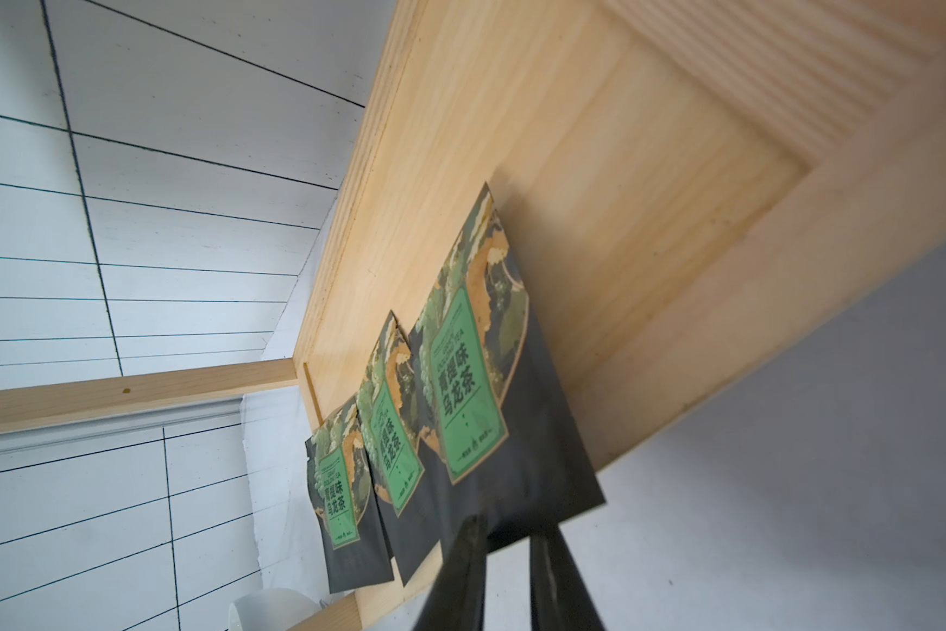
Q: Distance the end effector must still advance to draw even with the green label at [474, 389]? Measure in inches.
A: 1.0 in.
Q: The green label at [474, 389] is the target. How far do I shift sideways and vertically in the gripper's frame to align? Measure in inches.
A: Left by 0.4 in, up by 1.0 in.
